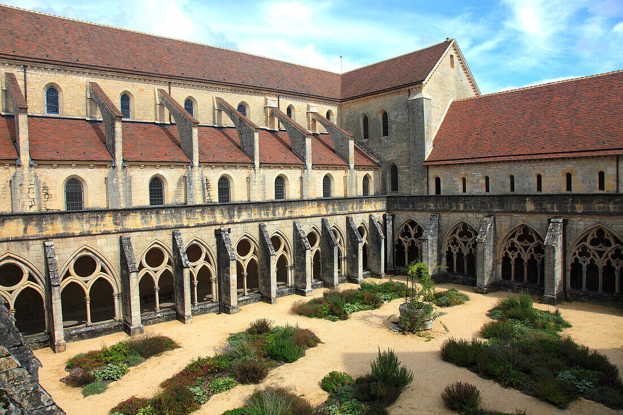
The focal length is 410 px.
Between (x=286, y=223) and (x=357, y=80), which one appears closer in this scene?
(x=286, y=223)

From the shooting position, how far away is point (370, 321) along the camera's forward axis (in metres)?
19.1

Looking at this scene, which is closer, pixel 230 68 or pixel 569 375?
pixel 569 375

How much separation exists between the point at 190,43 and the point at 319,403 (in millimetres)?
30120

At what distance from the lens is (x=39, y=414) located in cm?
778

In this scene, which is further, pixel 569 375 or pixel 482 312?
pixel 482 312

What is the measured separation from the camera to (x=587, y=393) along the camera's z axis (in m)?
12.0

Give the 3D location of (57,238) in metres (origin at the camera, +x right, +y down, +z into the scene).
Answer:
(-10.54, 1.27, 17.14)

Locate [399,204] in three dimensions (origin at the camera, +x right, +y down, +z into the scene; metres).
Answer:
(6.21, -0.20, 29.12)

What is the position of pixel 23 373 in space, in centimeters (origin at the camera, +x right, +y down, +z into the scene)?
(-548, 316, 786)

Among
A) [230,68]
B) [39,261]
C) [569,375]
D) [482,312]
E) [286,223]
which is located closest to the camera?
[569,375]

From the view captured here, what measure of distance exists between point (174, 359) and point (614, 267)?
2063 cm

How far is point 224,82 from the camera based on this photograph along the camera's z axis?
3175 cm

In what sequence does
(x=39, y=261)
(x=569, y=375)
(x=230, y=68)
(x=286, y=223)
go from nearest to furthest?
(x=569, y=375) < (x=39, y=261) < (x=286, y=223) < (x=230, y=68)

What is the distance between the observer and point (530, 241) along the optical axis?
23672mm

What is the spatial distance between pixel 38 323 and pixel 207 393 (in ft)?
42.4

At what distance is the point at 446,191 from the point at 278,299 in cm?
1443

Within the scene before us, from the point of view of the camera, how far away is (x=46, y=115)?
25.1m

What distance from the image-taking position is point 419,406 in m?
11.7

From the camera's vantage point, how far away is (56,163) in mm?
21219

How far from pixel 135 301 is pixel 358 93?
26.7m

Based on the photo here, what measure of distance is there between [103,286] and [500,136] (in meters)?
26.1

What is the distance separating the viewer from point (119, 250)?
1866cm
